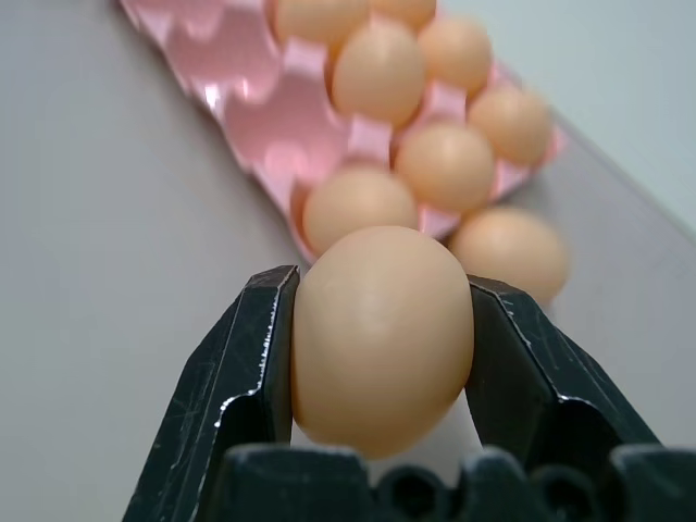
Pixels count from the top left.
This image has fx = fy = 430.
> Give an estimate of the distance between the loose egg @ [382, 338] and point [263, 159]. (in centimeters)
13.1 cm.
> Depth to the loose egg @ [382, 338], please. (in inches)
3.0 in.
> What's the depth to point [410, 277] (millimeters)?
81 mm.
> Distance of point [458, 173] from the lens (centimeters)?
16.7 cm.
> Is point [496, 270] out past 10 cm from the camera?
Yes.
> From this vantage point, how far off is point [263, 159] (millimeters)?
185 mm.
